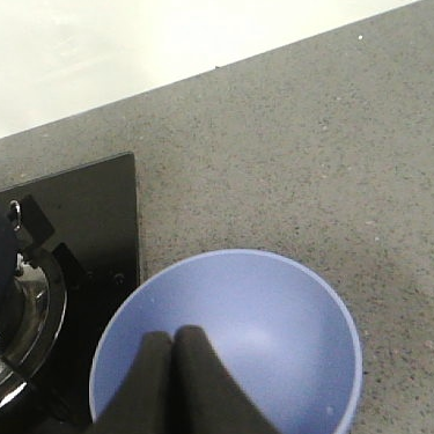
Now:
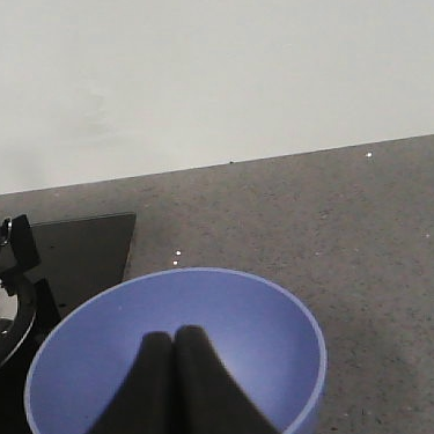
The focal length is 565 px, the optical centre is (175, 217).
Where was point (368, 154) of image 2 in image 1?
[359, 37]
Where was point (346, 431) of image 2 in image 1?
[377, 374]
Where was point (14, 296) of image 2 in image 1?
[39, 269]
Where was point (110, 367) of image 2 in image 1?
hidden
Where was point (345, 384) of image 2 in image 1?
[370, 325]
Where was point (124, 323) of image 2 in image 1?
[159, 310]
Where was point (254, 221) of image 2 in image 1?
[254, 144]
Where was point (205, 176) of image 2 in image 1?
[193, 91]
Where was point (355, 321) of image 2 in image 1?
[371, 253]
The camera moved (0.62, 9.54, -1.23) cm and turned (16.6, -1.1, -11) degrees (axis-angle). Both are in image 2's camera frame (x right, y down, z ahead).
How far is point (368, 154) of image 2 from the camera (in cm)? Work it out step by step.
Match in image 1: (359, 37)
Lens distortion: small
With the camera's turn undone = (359, 37) rotated by (-16.6, 1.1, 11) degrees = (378, 242)
Disparity in y = 242 - 154 = 88 px
Pixels from centre = 242 - 217 = 25 px
Depth = (focal length * move down - pixels from centre * move ahead) / disparity = (565 * 9.54 - 25 * (-1.23)) / 88 = (5390.1 - (-30.75)) / 88 = 5420.85 / 88 = 61.6 cm
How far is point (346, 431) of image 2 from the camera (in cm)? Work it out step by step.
Match in image 1: (377, 374)
Lens distortion: small
With the camera's turn undone = (377, 374) rotated by (-16.6, 1.1, 11) degrees = (364, 618)
Disparity in y = 618 - 431 = 187 px
Pixels from centre = 618 - 217 = 401 px
Depth = (focal length * move down - pixels from centre * move ahead) / disparity = (565 * 9.54 - 401 * (-1.23)) / 187 = (5390.1 - (-493.23)) / 187 = 5883.33 / 187 = 31.5 cm
